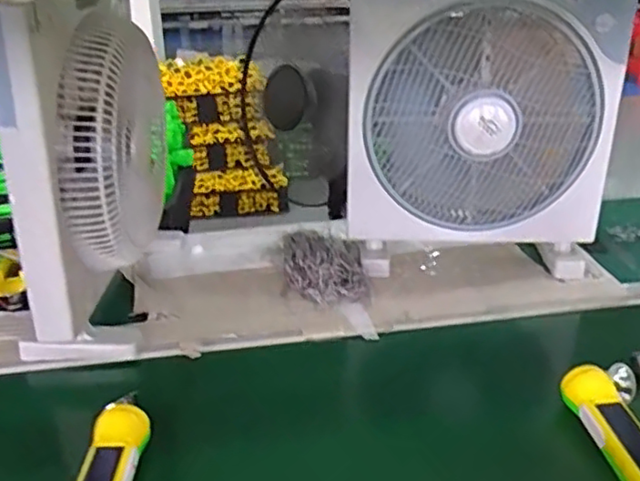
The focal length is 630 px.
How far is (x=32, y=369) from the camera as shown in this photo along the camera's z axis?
76.3 cm

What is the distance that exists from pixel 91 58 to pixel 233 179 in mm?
2104

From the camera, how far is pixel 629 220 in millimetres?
1148

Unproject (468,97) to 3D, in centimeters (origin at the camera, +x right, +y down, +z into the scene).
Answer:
(20.0, -19.2, 85.6)

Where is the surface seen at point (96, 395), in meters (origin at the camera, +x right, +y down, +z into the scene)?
(-0.262, 0.182, 0.740)

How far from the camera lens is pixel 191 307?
0.881m

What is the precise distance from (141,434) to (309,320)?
0.280 metres

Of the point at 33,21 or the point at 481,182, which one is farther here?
the point at 481,182

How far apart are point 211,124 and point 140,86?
75.86 inches

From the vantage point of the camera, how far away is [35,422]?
712 millimetres

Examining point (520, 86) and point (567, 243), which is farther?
point (567, 243)

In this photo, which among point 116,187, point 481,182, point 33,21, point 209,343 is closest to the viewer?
point 33,21

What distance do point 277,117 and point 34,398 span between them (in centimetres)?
69.2

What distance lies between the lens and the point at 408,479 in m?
0.858

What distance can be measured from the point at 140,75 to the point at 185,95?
1881mm

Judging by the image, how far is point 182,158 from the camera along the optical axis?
1.248 m

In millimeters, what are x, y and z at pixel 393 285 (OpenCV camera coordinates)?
(106, 65, 914)

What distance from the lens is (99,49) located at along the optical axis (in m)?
0.694

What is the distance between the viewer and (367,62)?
875 millimetres

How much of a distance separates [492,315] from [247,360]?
1.114ft

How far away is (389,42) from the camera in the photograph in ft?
2.826

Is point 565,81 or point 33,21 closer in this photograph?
point 33,21

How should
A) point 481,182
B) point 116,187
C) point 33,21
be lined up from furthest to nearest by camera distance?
point 481,182, point 116,187, point 33,21
